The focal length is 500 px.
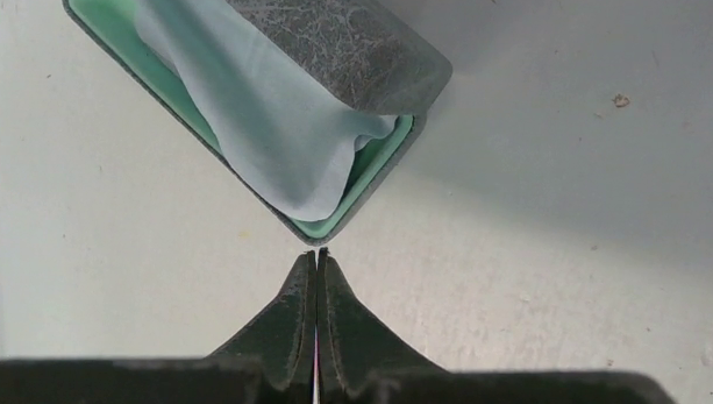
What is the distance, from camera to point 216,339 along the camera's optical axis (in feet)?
0.779

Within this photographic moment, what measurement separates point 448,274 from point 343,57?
0.348 ft

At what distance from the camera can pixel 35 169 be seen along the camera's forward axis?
266 millimetres

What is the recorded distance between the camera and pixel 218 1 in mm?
204

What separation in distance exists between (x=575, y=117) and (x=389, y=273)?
0.086m

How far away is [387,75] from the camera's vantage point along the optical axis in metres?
0.116

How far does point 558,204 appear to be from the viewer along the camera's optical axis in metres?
0.171

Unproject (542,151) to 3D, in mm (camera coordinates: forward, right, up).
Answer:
(170, 61, 16)

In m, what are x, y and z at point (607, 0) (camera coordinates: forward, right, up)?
(0.156, 0.075, 0.060)

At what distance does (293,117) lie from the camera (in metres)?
0.200

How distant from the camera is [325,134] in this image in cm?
19.4

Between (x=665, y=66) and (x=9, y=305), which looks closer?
(x=665, y=66)

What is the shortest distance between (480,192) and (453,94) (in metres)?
0.035

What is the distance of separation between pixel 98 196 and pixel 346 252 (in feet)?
0.460

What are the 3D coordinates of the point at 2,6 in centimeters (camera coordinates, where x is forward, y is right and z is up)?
(25.1, -18.6, 10.3)

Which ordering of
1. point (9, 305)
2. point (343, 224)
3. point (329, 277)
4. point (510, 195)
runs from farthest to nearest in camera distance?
point (9, 305), point (343, 224), point (510, 195), point (329, 277)

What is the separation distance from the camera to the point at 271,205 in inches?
7.99

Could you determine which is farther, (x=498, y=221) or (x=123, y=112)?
(x=123, y=112)

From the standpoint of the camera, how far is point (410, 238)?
192 millimetres

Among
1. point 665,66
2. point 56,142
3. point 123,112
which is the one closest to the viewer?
point 665,66

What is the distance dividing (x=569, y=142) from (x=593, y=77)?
0.069 feet

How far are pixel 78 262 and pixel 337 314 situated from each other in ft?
0.740

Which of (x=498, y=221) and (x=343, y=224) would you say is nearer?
(x=498, y=221)
